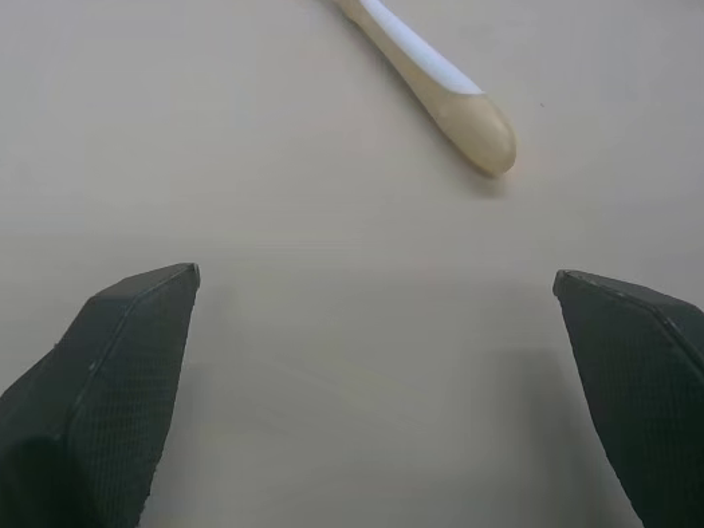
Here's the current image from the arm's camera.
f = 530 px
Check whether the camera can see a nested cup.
nope

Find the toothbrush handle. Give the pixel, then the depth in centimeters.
<449, 106>, 13.5 centimeters

